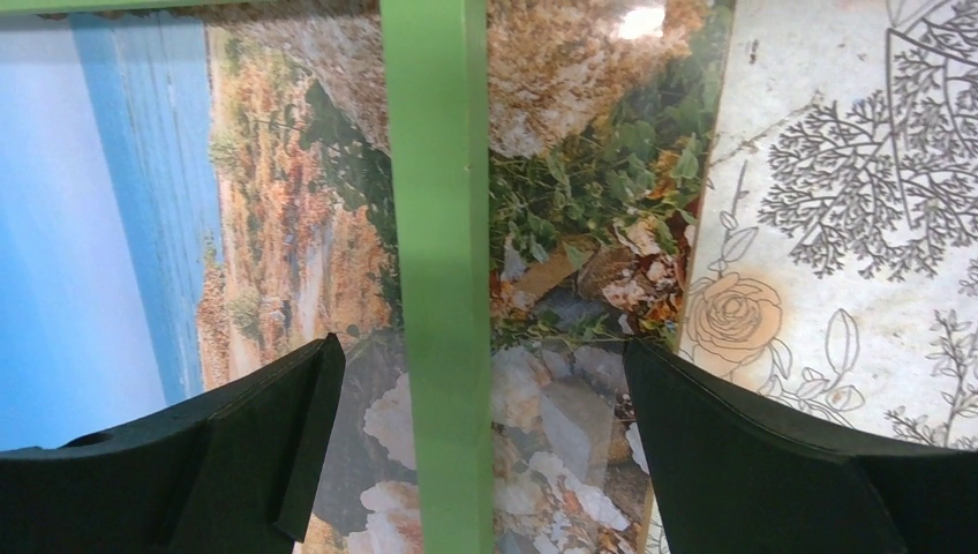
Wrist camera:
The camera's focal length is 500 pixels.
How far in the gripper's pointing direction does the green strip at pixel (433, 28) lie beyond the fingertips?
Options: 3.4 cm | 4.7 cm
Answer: 3.4 cm
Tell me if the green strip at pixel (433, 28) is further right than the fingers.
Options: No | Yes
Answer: No
